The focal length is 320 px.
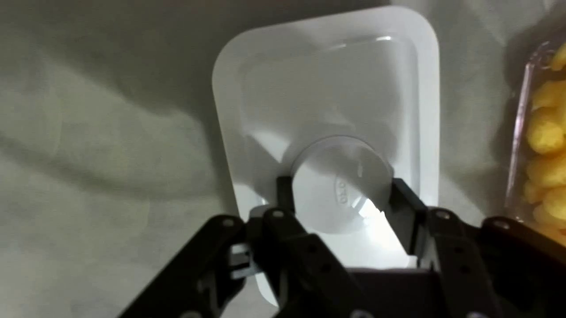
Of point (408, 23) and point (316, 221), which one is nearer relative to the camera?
point (408, 23)

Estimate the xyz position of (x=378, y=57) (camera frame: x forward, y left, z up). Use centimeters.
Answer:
(14.5, -4.2, 4.6)

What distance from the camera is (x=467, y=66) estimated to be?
18.5 centimetres

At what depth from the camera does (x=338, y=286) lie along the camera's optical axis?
79mm

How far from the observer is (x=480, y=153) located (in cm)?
21.2

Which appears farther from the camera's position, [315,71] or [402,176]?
[402,176]

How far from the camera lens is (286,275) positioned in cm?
10.1

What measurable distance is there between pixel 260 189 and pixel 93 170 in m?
0.120

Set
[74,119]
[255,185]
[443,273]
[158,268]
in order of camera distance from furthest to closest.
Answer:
[158,268]
[74,119]
[255,185]
[443,273]

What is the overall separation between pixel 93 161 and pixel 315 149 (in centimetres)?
14.6

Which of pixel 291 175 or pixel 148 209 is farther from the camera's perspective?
pixel 148 209

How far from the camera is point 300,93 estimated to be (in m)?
0.149

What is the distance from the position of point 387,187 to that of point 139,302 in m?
0.120

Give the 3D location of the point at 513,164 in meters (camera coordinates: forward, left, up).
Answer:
(0.213, -0.150, -0.003)

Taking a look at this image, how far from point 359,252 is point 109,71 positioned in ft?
0.566

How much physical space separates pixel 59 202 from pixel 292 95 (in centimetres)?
18.2

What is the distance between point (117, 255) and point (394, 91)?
0.226 metres

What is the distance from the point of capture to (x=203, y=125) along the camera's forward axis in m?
0.197

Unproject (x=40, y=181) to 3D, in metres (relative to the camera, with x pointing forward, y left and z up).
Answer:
(0.213, 0.160, -0.014)

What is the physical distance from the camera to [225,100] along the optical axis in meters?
0.149

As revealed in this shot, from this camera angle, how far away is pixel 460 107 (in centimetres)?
19.6

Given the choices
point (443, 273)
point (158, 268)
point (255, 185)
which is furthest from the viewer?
point (158, 268)

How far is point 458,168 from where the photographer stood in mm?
217
